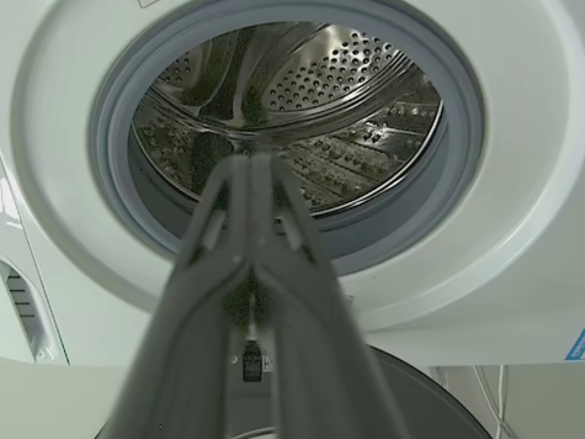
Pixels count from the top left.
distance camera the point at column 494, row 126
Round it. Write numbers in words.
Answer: Fifty-two centimetres
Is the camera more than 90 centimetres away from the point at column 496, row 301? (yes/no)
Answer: No
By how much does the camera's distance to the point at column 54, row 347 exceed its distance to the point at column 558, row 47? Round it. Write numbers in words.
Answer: Twenty-three centimetres
